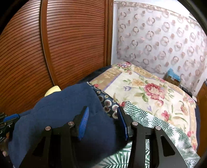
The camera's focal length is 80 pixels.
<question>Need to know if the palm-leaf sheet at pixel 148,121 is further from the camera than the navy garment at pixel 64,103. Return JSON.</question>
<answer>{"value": true}</answer>
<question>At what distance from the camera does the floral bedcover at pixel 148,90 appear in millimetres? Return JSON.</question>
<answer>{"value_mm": 729}</answer>
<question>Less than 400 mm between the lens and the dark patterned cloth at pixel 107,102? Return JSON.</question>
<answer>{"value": true}</answer>
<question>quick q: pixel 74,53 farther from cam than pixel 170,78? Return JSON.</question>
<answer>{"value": false}</answer>
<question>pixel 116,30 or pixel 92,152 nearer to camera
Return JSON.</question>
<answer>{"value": "pixel 92,152"}</answer>
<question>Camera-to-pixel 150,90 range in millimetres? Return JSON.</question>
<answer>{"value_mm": 726}</answer>
